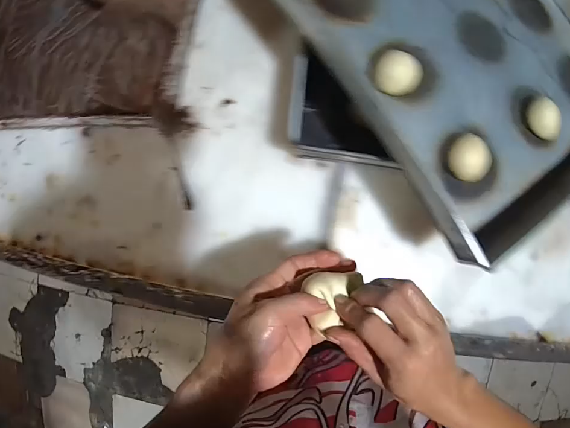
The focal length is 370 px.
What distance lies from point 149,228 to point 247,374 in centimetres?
24.3

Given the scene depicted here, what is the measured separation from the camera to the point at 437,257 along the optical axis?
44.0 cm

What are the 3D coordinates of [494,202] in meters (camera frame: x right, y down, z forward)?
(0.229, -0.017, 0.360)

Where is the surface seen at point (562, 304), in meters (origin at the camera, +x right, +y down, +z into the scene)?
(0.414, 0.124, 0.426)

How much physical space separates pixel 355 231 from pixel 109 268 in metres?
0.31

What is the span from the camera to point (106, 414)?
4.112 ft

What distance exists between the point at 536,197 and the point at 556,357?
0.26 meters

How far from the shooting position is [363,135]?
0.43 metres

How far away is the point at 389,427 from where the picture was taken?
296 mm

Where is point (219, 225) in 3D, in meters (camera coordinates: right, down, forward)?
(-0.077, 0.014, 0.436)

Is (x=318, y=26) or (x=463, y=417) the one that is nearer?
(x=463, y=417)

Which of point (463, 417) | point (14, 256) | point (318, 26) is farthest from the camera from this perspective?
point (14, 256)

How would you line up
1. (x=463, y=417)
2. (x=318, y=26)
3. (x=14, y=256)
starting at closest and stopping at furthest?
1. (x=463, y=417)
2. (x=318, y=26)
3. (x=14, y=256)

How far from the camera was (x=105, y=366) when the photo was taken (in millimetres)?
1268

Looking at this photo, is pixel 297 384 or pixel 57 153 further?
pixel 57 153

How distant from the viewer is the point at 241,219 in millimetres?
436

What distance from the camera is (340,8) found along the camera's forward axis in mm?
372

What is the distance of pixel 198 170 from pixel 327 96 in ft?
0.59

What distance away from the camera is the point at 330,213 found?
0.44m

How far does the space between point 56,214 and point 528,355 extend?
71.2 centimetres

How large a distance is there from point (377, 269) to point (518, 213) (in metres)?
0.22

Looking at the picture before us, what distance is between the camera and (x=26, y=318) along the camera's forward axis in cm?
129.4
